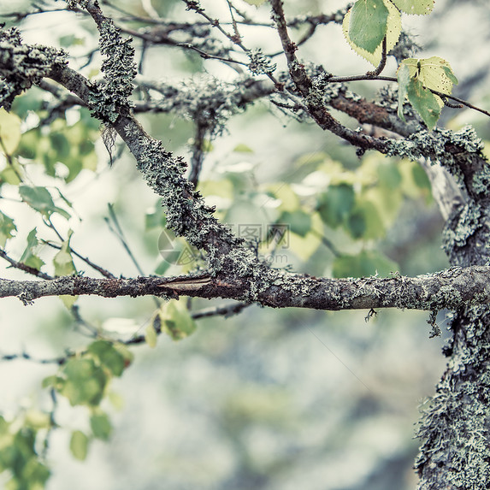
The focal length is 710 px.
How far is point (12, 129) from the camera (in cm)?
62.6
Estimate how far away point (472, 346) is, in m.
0.511
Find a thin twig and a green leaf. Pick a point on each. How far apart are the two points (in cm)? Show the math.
Thin twig: pixel (469, 106), depth ≈ 42.7 cm
Green leaf: pixel (423, 85), depth ≈ 42.4 cm
Offset across the image ≈ 3.1 cm
Depth offset = 42.7 − 42.4 = 0.3 cm
Total distance = √(offset across the image² + depth offset²) = √(3.1² + 0.3²) = 3.1 cm
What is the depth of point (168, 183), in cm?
47.4
